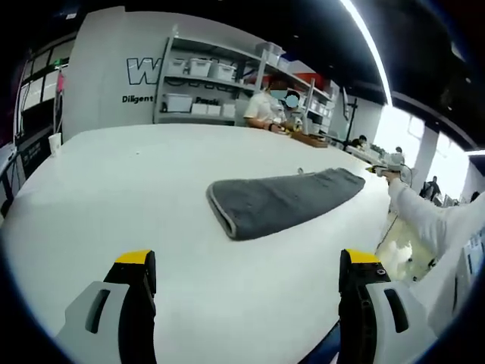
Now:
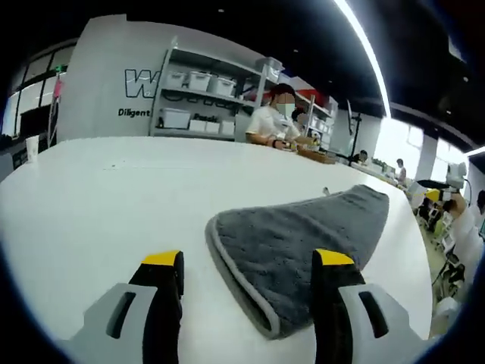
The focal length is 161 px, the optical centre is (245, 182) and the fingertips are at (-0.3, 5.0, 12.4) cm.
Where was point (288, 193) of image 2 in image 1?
[271, 171]
